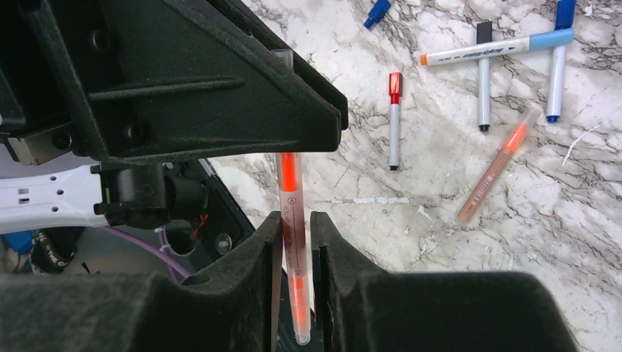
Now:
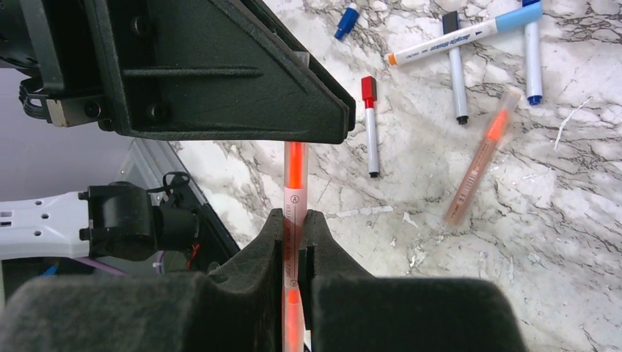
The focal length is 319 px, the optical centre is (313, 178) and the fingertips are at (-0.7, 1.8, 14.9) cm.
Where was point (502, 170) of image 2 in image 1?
[514, 178]
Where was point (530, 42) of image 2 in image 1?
[557, 65]
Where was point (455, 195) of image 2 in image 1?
[470, 196]
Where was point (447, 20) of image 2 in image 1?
[481, 29]
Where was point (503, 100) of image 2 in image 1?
[524, 116]
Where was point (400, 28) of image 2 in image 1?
[431, 27]
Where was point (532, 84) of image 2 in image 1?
[553, 105]
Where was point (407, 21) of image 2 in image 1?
[440, 21]
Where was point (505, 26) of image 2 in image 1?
[536, 46]
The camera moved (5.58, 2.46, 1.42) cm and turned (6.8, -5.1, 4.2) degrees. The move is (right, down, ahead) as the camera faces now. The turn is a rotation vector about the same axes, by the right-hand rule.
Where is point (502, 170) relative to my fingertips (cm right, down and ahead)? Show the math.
Same point in image 1: (514, 178)
Lens distortion: small
Corrected for the turn = (514, 178) rotated by (-6.8, 5.1, -4.2) degrees = (558, 200)
Disparity in x = 558 - 502 = 56 px
Pixels from centre = 558 - 313 = 245 px
Depth = (focal length * move right - pixels from centre * move ahead) / disparity = (319 * 5.58 - 245 * 1.42) / 56 = (1780.02 - 347.9) / 56 = 1432.12 / 56 = 25.6 cm
Right of the camera ≈ 15.4 cm
Down from the camera ≈ -0.6 cm
Offset = (right, down, depth) - fingertips = (15.4, -0.6, 25.6) - (-0.7, 1.8, 14.9) = (16.1, -2.4, 10.7) cm
Would the fingertips close on that exact spot? no
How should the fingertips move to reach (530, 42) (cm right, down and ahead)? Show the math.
Same point in image 1: (557, 65)
Lens distortion: small
Corrected for the turn = (557, 65) rotated by (-6.8, 5.1, -4.2) degrees = (586, 80)
Disparity in x = 586 - 530 = 56 px
Pixels from centre = 586 - 313 = 273 px
Depth = (focal length * move right - pixels from centre * move ahead) / disparity = (319 * 5.58 - 273 * 1.42) / 56 = (1780.02 - 387.66) / 56 = 1392.36 / 56 = 24.9 cm
Right of the camera ≈ 17.2 cm
Down from the camera ≈ -10.7 cm
Offset = (right, down, depth) - fingertips = (17.2, -10.7, 24.9) - (-0.7, 1.8, 14.9) = (17.9, -12.5, 10.0) cm
Would the fingertips close on that exact spot? no
